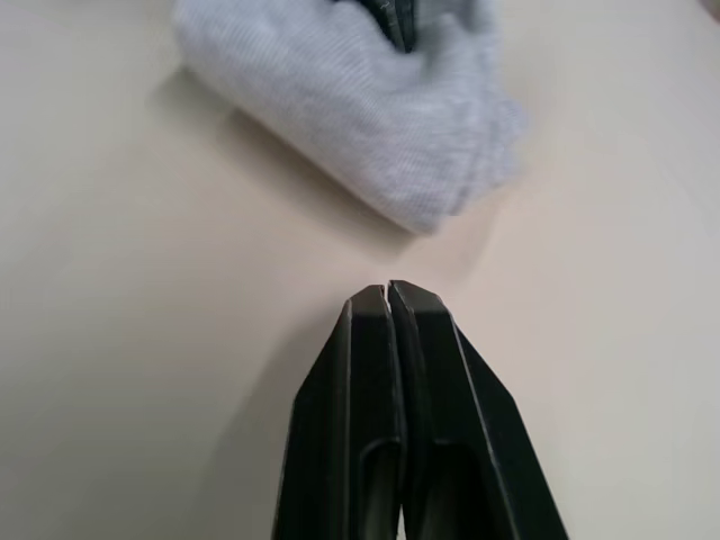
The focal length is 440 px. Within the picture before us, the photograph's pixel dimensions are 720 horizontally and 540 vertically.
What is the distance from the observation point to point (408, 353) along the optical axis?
6.8 cm

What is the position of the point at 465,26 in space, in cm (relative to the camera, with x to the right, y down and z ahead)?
(3.2, -7.6, 13.5)

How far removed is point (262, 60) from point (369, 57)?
2.6 cm

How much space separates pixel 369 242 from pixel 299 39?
49 mm

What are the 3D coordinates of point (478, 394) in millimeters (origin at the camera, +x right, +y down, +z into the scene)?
(17, 18, 63)

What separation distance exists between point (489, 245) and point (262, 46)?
0.078 metres

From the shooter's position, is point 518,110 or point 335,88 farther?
point 518,110

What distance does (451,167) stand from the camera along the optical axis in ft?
0.356

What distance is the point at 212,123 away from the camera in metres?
0.118

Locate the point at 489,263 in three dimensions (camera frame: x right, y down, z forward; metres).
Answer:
(0.036, -0.001, 0.121)

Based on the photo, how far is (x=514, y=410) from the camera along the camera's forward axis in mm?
62

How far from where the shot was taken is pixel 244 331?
0.090m

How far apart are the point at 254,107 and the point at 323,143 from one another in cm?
1.8

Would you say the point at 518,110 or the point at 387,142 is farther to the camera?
the point at 518,110

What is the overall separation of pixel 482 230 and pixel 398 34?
0.210ft

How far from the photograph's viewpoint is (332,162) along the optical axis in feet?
0.342

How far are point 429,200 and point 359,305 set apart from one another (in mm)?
37

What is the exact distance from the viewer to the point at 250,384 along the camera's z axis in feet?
0.274

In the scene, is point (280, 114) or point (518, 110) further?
point (518, 110)

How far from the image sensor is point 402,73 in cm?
11.2

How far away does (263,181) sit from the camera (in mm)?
112
